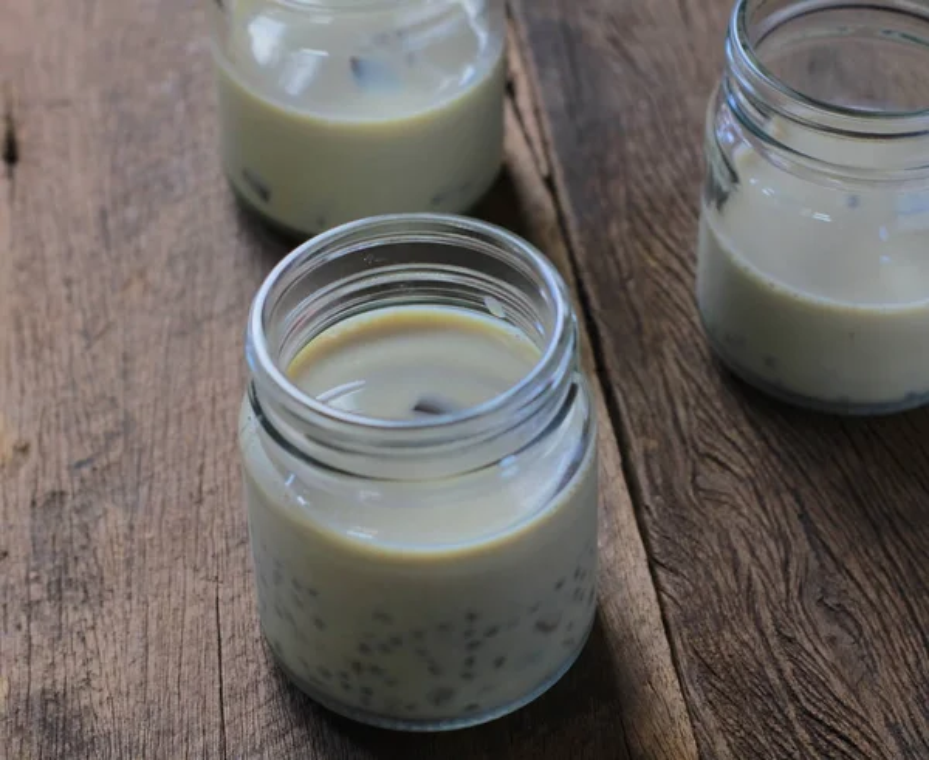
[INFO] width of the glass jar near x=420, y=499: 69 millimeters
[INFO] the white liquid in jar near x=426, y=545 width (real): 68 millimeters
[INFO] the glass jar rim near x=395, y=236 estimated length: 64 millimeters
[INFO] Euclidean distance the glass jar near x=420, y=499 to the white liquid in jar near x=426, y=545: 9 millimeters
